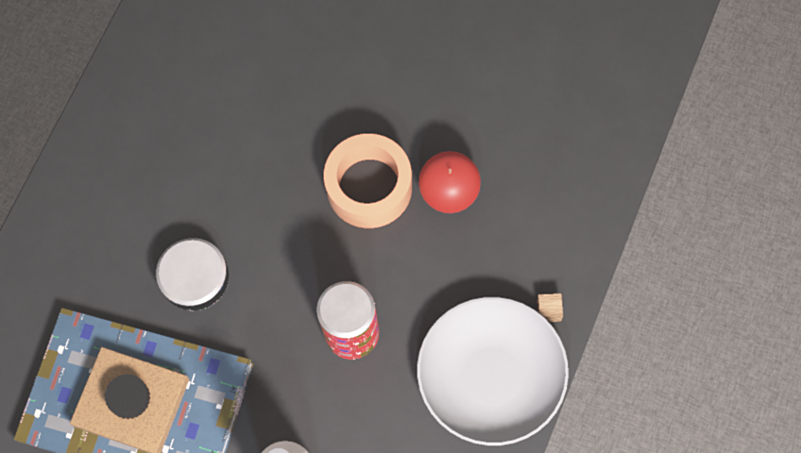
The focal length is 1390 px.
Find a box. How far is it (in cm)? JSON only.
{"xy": [139, 427], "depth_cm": 162.0}
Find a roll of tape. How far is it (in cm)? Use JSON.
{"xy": [362, 152], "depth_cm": 173.5}
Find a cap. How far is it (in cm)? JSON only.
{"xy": [127, 396], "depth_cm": 161.2}
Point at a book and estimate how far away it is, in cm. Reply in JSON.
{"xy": [76, 360], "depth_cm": 167.0}
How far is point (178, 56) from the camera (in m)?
1.812
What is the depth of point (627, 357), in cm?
258.1
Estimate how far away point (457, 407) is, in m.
1.653
